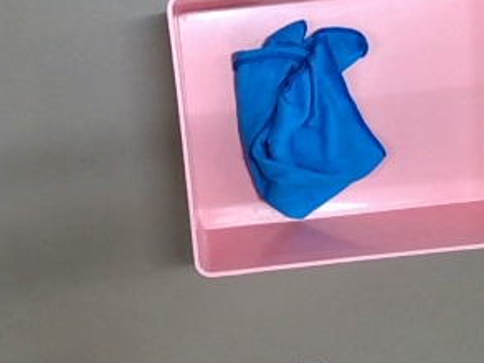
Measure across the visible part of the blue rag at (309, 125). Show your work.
True size ≈ 17.3 cm
Edges: (292, 24), (323, 203)
Size in pixels = √((323 − 292)² + (203 − 24)²) = 182 px
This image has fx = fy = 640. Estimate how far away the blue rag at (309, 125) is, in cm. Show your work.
Distance from the camera = focal length × true size / size in pixels = 640 × 17.3 / 182 = 60.8 cm
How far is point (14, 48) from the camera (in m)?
0.618
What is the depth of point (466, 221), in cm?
59.0
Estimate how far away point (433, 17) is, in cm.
60.3
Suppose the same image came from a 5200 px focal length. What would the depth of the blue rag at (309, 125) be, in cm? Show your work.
Distance from the camera = focal length × true size / size in pixels = 5200 × 17.3 / 182 = 494.3 cm
